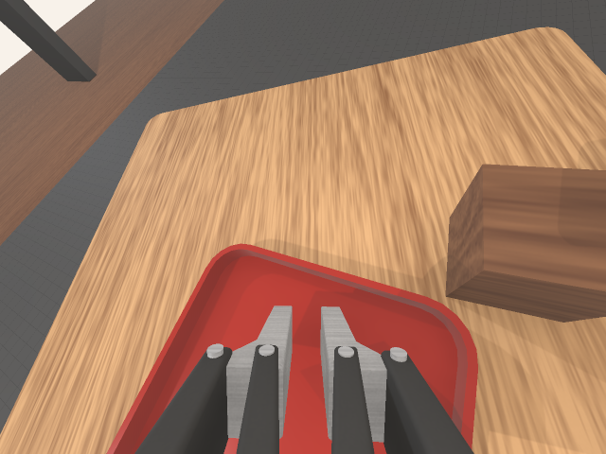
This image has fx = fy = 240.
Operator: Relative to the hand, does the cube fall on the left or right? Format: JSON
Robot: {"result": "right"}
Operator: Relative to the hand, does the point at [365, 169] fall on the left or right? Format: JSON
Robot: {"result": "right"}
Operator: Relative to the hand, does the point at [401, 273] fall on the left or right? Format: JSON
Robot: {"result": "right"}
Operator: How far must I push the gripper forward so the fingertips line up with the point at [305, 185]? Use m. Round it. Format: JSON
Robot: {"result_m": 0.06}
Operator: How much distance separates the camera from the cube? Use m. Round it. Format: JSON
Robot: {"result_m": 0.07}
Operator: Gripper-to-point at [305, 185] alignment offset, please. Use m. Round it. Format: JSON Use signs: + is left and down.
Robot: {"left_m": 0.00, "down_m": -0.07}
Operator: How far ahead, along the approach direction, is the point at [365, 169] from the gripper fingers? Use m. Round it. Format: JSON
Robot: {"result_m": 0.06}
